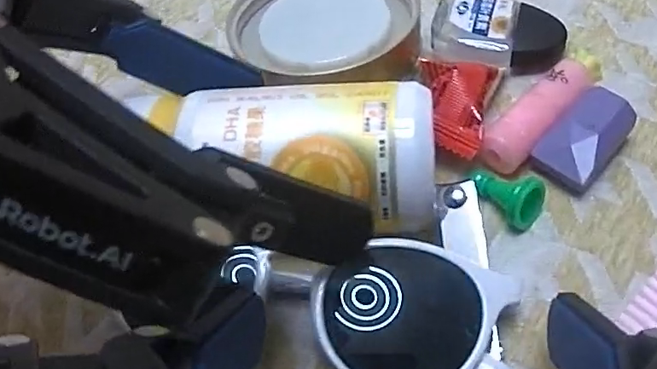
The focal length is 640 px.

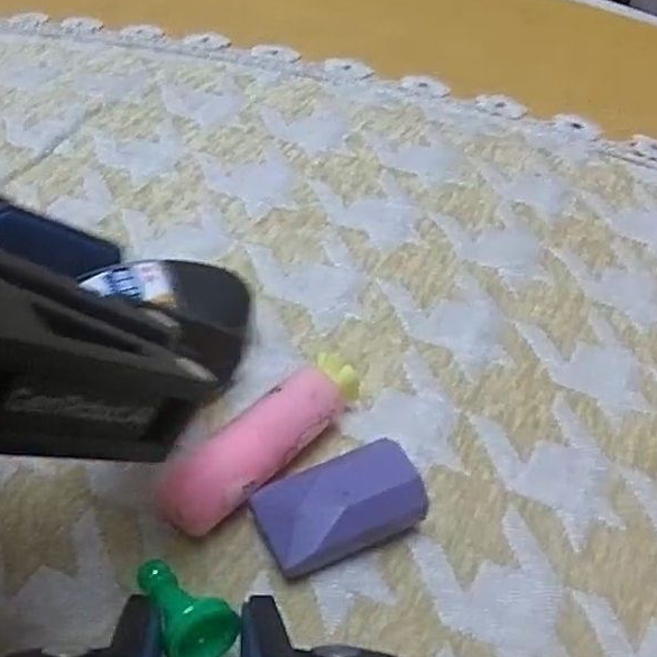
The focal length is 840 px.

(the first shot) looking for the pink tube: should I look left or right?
right
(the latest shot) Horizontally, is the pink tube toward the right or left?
left
